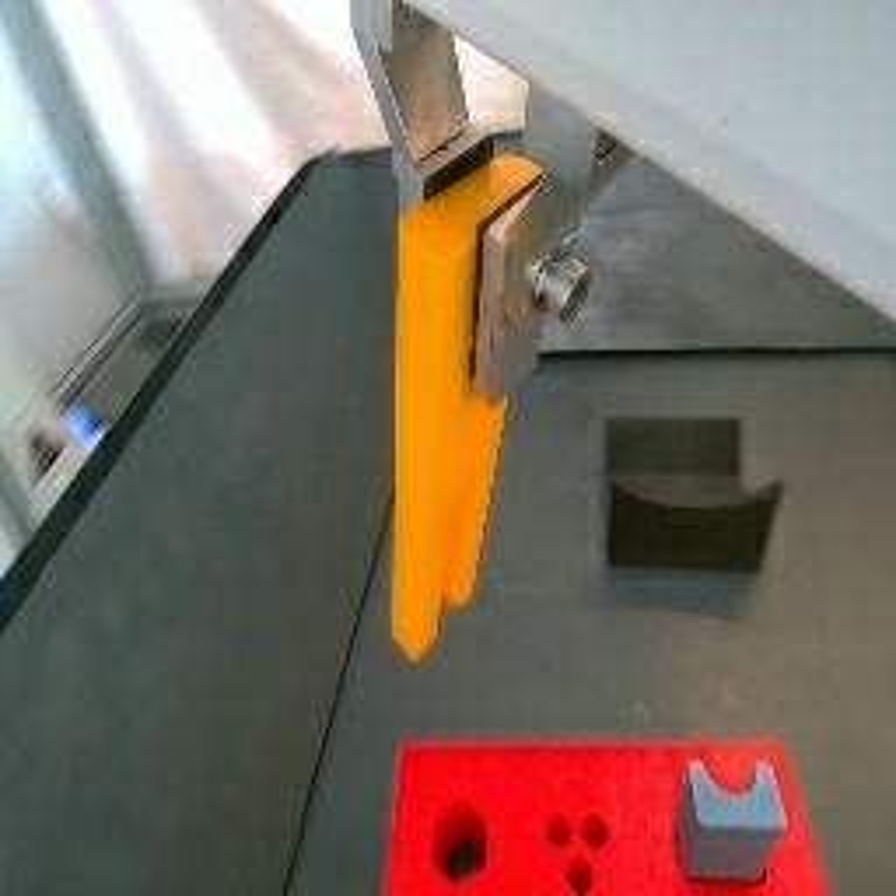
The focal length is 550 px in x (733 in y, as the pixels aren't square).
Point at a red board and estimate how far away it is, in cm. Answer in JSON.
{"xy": [533, 820], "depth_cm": 31.6}
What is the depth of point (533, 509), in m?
0.518
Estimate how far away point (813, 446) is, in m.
0.505
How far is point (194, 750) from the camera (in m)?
0.353
